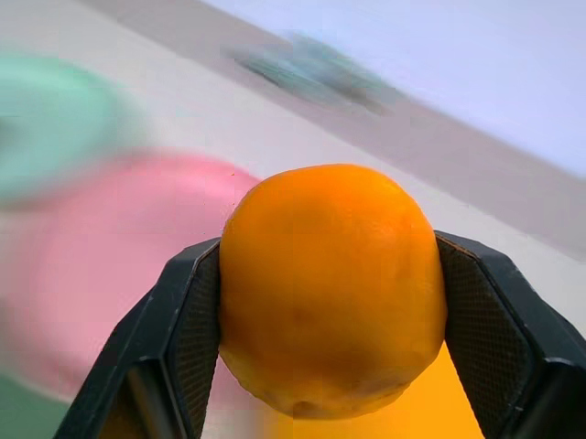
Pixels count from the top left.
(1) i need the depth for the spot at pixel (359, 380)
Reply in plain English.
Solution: The spot at pixel (359, 380) sits about 76 millimeters away.
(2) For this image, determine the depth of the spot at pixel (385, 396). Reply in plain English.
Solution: Somewhere near 81 millimeters.
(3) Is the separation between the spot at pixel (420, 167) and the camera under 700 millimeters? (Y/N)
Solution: Y
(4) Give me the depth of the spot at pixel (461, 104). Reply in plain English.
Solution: 518 millimeters, roughly.
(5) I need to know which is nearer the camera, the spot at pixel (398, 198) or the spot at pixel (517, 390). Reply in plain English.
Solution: Should be the spot at pixel (517, 390).
